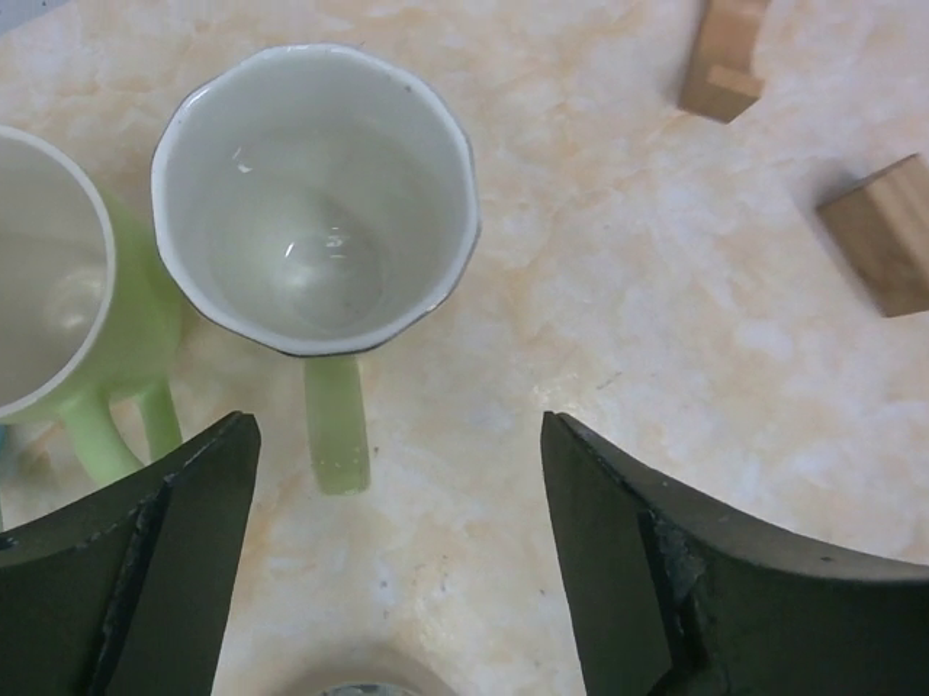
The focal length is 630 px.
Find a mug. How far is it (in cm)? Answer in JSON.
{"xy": [282, 141], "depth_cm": 18.0}
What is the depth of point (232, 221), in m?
0.19
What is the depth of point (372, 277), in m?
0.27
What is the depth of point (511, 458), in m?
0.27
